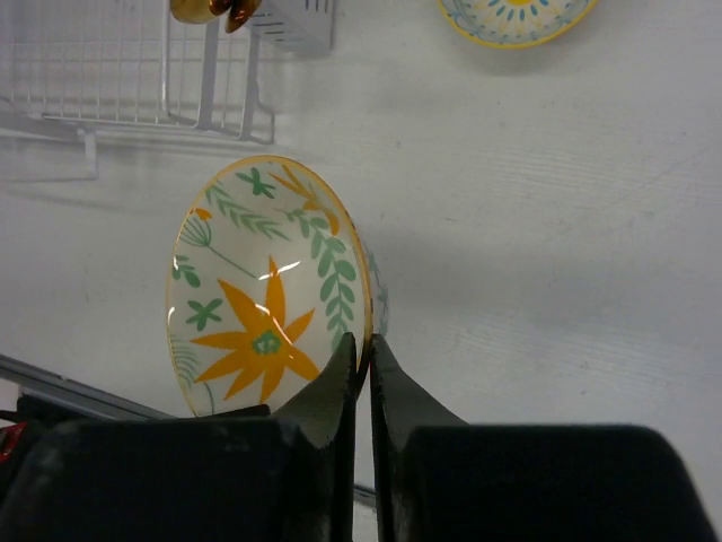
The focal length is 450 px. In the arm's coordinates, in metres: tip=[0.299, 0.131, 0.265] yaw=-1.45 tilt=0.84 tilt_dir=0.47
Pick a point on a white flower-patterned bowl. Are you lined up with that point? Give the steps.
White flower-patterned bowl: pixel (274, 276)
Going straight down, the gripper lands at: (473, 272)
Offset right in the picture ≈ -0.055 m
Offset up in the picture ≈ 0.015 m
Picture right, in the arm's axes = (cos(yaw), sin(yaw)) = (cos(-1.45), sin(-1.45)) = (0.121, -0.993)
Picture up, in the arm's axes = (-sin(yaw), cos(yaw)) = (0.993, 0.121)
Move = offset right · picture right + offset up · picture up = -0.055 · (0.121, -0.993) + 0.015 · (0.993, 0.121) = (0.008, 0.056) m
Target = tip + move = (0.299, 0.131) + (0.008, 0.056) = (0.307, 0.187) m
Length of the move = √(0.008² + 0.056²) = 0.057 m
Lined up (within 0.02 m)? 0.057 ≥ 0.02, so no
